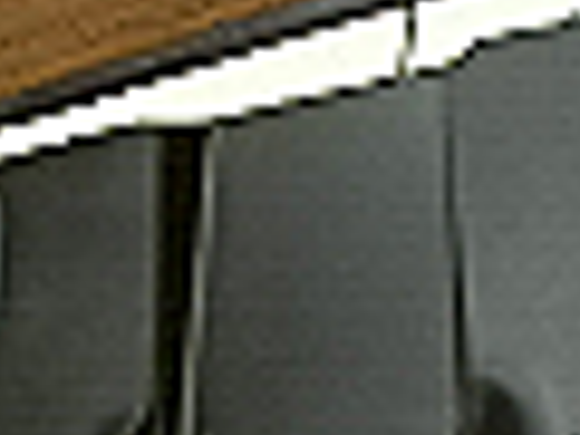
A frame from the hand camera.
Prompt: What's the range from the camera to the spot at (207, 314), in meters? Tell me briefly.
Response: Around 0.550 meters.

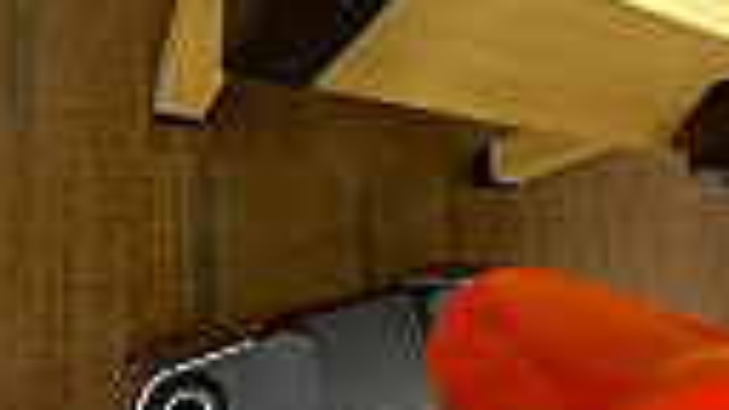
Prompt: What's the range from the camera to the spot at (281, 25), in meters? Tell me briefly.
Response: Around 0.244 meters.

